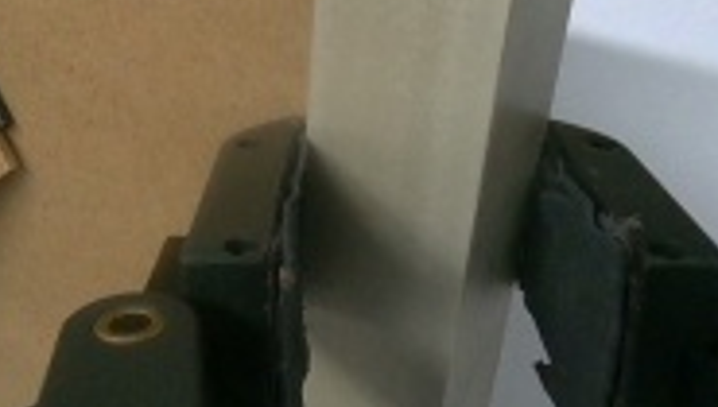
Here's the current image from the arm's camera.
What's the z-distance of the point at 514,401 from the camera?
8.1 inches

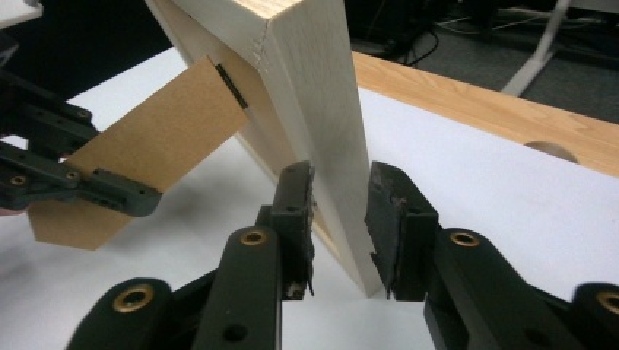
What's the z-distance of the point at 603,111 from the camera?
47.9 inches

